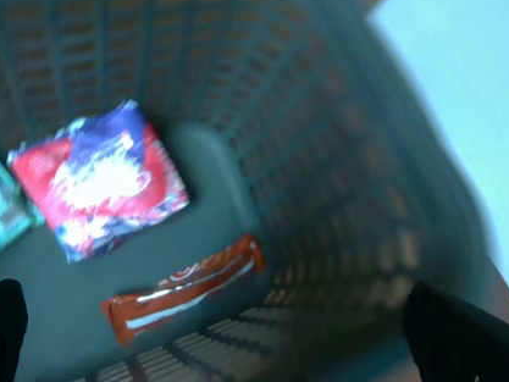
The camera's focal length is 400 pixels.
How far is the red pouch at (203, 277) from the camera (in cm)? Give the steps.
Physical size ~ 17.1 cm
Edge pixels: (111, 324), (261, 249)
Size in the image = sqrt((261 - 111)**2 + (324 - 249)**2) = 168 px
Depth = focal length * physical size / size in the image = 400 * 17.1 / 168 = 40.7 cm
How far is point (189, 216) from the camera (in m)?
0.446
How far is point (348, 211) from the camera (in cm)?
32.0
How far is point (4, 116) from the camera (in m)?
0.343
